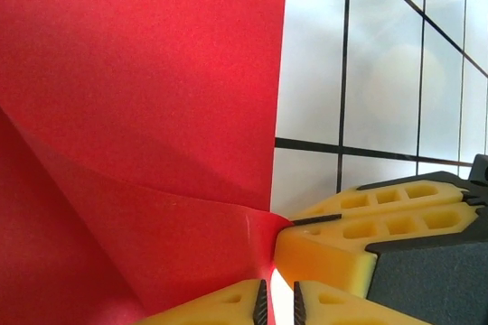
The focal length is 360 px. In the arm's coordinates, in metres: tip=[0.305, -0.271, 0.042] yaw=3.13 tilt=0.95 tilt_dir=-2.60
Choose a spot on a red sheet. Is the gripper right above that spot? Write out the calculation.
Red sheet: pixel (134, 58)
Where the gripper would land: (231, 280)
Offset right in the image ~ -0.023 m
Offset up in the image ~ 0.064 m
Image right, in the arm's axes = (cos(yaw), sin(yaw)) = (cos(3.13), sin(3.13)) = (-1.000, 0.012)
Image up, in the arm's axes = (-sin(yaw), cos(yaw)) = (-0.012, -1.000)
Move = offset right * image right + offset up * image up = -0.023 * (-1.000, 0.012) + 0.064 * (-0.012, -1.000) = (0.022, -0.064) m
Goal = tip + move = (0.305, -0.271) + (0.022, -0.064) = (0.327, -0.335) m
Length of the move = sqrt(0.022**2 + (-0.064)**2) = 0.068 m
Lined up (within 0.02 m)? 0.068 >= 0.02, so no
